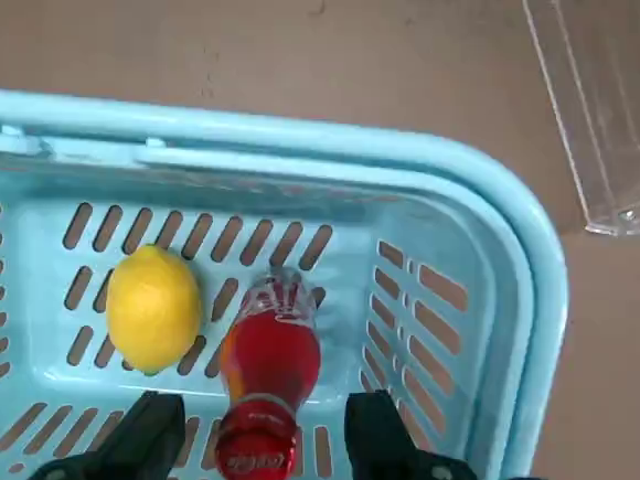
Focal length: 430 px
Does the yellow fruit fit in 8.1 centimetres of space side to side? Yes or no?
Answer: yes
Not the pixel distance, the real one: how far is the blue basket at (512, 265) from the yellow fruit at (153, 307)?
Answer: approximately 20.3 centimetres
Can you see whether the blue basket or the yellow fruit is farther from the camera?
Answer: the yellow fruit
